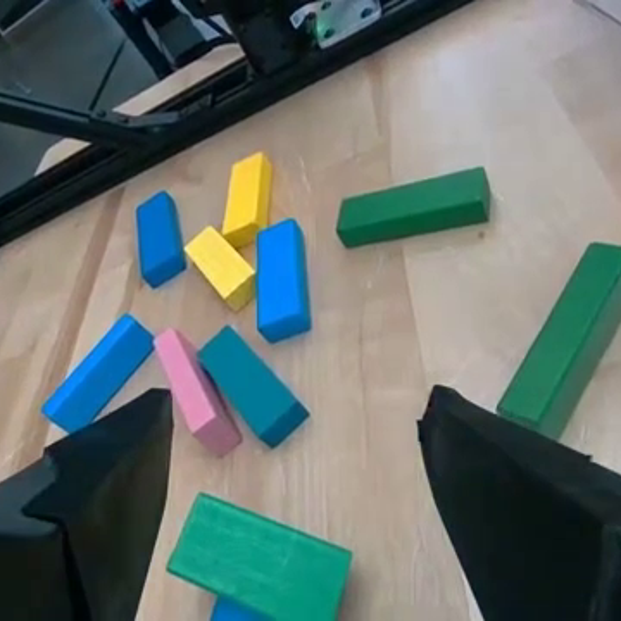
Seen from the wrist camera, is moving the short blue block at 94,385 toward the green block at 568,347 a move to the right or to the left?

right

Relative to the camera, is the green block at 568,347 closer or farther than the short blue block at 94,385?

closer

